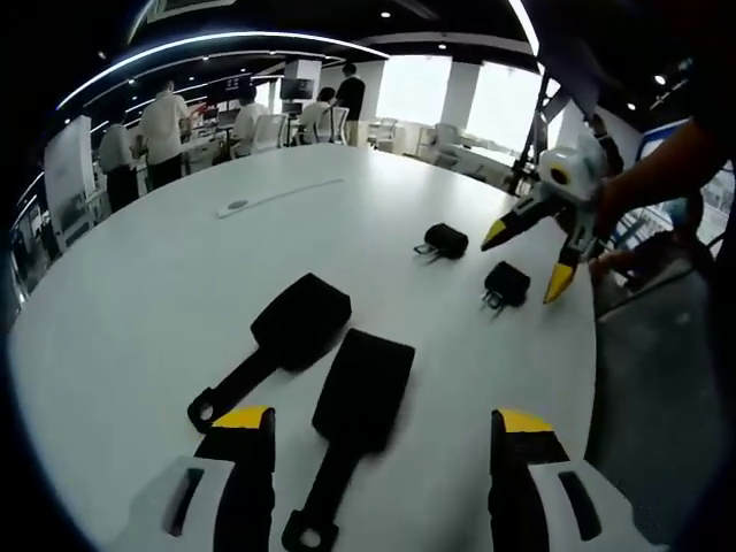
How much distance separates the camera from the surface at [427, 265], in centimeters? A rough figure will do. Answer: Around 29cm.
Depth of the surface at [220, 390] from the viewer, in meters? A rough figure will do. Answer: Close to 0.14m.
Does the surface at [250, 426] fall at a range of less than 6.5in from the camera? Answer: yes
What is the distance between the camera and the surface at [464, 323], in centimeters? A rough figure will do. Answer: 23cm.
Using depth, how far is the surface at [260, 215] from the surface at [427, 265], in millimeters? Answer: It comes to 282mm.
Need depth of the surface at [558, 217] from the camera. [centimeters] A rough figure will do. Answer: I'd say 26cm.
